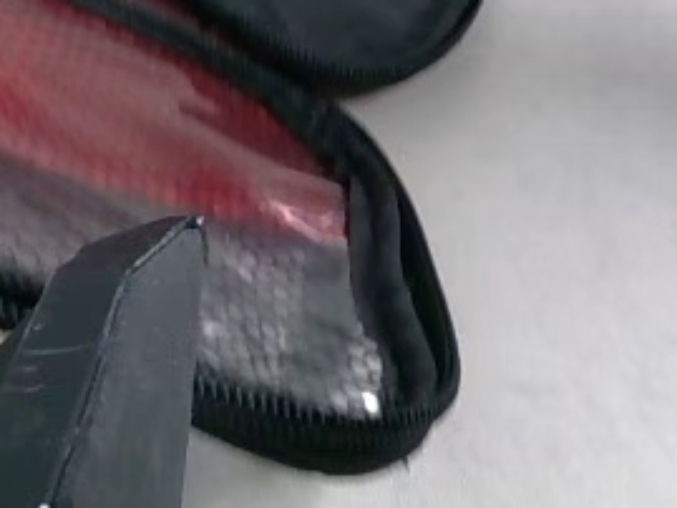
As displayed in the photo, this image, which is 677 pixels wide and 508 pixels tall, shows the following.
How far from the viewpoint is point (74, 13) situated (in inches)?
8.24

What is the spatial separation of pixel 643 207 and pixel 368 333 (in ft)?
0.343

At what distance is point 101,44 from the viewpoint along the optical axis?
20.8 cm

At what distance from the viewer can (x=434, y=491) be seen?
0.603ft

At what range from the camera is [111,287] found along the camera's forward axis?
8.2 cm

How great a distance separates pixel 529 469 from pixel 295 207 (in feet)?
0.223

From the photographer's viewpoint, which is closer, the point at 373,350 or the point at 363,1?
the point at 373,350

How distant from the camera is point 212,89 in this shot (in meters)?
0.213

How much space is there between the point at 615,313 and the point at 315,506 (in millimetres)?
92

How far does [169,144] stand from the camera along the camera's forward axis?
0.649 feet

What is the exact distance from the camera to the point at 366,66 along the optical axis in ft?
0.783

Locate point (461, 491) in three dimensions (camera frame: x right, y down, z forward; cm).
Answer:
(2.2, 4.3, 18.6)

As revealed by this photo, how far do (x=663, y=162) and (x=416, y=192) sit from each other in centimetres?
8.2

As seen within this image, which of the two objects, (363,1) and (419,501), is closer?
(419,501)

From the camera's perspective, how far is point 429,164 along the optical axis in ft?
0.785

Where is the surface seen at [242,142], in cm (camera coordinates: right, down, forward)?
(-2.0, -2.4, 20.7)

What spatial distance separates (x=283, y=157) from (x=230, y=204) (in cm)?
2.1

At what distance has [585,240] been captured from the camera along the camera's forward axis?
0.792 ft

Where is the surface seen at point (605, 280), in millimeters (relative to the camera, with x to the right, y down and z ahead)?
(63, 6, 235)

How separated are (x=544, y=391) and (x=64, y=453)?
0.507ft
